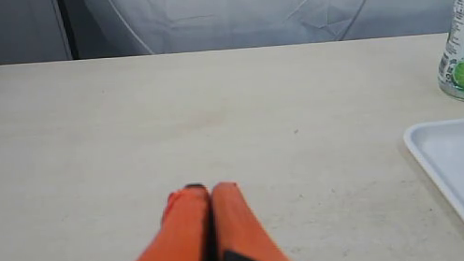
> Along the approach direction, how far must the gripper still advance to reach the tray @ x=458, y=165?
11.2 inches
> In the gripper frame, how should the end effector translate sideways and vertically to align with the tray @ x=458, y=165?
9.3 inches to the right / 5.5 inches down
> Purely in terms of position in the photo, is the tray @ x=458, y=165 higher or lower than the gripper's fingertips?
higher
